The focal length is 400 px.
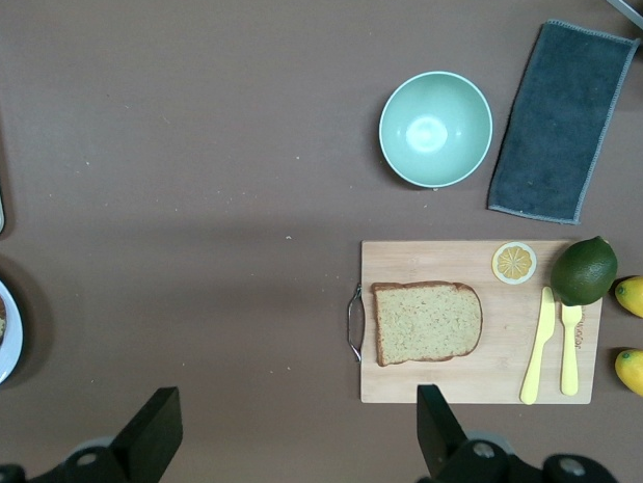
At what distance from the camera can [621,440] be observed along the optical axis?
1.888 ft

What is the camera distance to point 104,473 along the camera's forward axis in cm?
9.8

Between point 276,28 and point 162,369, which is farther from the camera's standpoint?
point 162,369

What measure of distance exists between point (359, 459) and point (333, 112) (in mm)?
504

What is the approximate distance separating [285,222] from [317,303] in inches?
4.82

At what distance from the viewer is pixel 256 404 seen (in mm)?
593

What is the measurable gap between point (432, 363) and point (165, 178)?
45.0cm

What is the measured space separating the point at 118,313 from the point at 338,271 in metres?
0.322

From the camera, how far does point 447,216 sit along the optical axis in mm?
540

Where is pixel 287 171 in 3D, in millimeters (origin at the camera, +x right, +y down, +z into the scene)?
(-45, -93, 538)

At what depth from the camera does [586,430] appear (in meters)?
0.575

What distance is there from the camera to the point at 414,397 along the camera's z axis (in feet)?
1.878

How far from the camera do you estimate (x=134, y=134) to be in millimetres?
538

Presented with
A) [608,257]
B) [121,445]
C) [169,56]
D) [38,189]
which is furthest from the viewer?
[38,189]

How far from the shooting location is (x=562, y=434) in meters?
0.578

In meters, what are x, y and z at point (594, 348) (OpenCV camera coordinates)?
(0.381, 0.149, 0.550)

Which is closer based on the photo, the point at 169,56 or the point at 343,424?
the point at 169,56

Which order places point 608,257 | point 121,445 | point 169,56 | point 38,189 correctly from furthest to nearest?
point 38,189
point 169,56
point 608,257
point 121,445

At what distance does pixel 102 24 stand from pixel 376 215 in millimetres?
432

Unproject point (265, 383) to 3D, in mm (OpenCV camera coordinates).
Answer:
(-82, 209, 588)

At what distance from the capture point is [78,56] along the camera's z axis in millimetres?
525

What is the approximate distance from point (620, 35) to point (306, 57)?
393 mm
